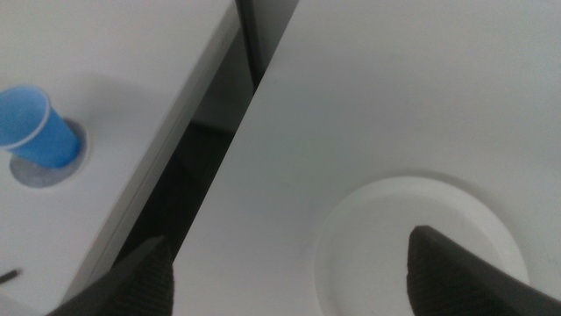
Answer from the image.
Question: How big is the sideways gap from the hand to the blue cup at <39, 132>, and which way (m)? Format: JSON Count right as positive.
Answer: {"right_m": -0.234}

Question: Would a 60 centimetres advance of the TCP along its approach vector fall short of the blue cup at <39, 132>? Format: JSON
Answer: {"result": false}

